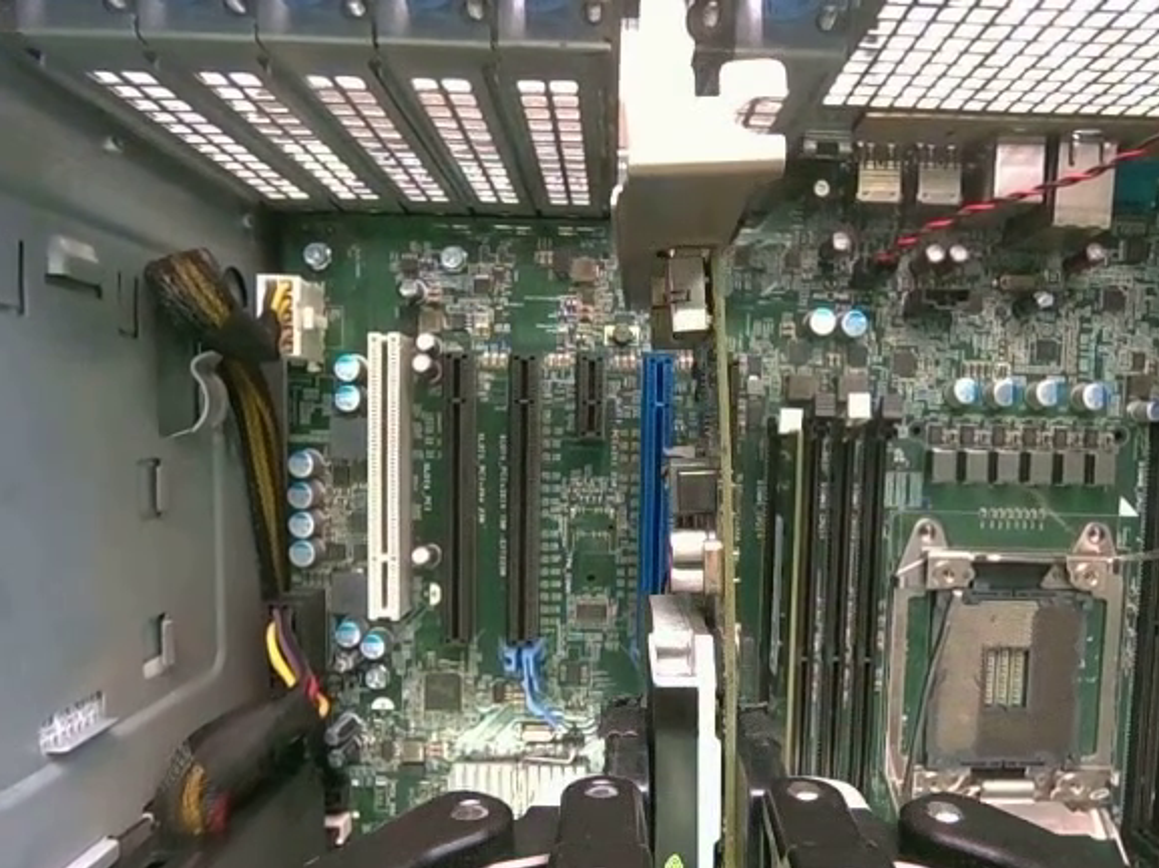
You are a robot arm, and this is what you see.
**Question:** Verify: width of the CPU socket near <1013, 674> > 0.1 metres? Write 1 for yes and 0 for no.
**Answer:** 0

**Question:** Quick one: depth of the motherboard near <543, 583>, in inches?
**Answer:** 10 inches

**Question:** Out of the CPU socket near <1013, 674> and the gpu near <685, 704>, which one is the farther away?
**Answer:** The CPU socket

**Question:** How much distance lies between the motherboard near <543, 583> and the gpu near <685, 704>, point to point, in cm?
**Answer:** 13 centimetres

